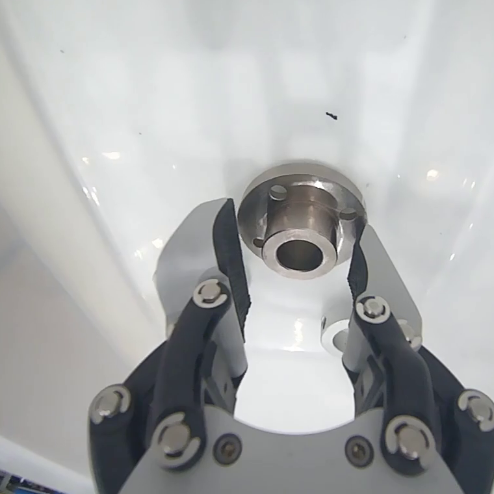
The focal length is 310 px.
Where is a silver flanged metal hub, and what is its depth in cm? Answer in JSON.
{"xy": [298, 224], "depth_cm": 11.5}
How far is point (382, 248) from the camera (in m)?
0.116
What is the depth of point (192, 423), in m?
0.061
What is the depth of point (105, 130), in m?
0.121
